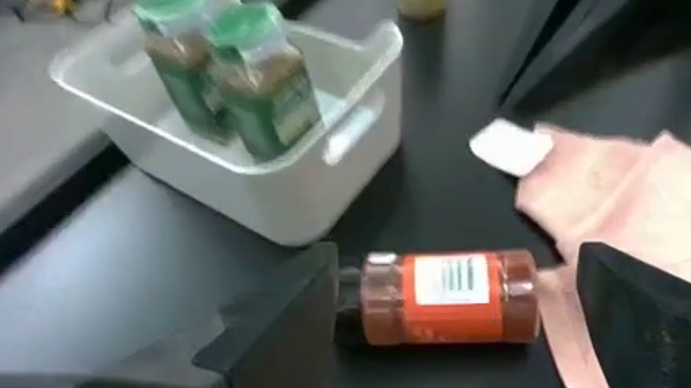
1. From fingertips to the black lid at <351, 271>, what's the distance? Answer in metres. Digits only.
0.169
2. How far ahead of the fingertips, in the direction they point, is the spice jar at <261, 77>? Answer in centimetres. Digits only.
20.1
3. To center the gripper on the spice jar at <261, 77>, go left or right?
left
